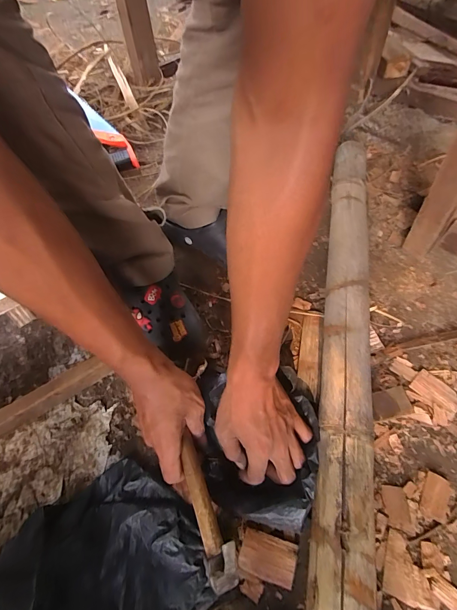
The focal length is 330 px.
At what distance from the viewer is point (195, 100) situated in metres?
0.367

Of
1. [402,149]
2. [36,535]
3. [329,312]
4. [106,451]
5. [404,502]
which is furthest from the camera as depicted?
[402,149]

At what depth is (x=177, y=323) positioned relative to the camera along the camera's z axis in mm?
449

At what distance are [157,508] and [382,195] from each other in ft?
2.179

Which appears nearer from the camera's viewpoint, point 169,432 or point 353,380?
point 169,432

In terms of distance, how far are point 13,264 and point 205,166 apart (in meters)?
0.276

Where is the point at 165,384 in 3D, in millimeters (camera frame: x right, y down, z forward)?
(-65, 81, 336)

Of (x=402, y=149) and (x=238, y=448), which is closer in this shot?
(x=238, y=448)

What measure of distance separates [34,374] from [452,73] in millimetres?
1162

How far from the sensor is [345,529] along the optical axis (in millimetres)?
311

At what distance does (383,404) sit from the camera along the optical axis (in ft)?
1.425

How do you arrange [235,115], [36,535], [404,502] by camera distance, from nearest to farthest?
[235,115] < [36,535] < [404,502]

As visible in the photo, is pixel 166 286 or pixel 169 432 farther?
pixel 166 286

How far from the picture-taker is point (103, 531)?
36.2 centimetres

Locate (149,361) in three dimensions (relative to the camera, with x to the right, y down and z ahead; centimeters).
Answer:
(-7.7, 5.6, 32.2)

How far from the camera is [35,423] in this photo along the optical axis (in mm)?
442

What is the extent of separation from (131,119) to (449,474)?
89.6 cm

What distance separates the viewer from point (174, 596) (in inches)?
13.25

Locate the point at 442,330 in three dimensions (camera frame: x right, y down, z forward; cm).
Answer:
(32.1, 3.9, 49.3)

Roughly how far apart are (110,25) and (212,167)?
4.801 ft

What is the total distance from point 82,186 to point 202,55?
0.574ft

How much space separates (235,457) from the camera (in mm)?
388

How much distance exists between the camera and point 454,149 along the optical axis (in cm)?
42.4
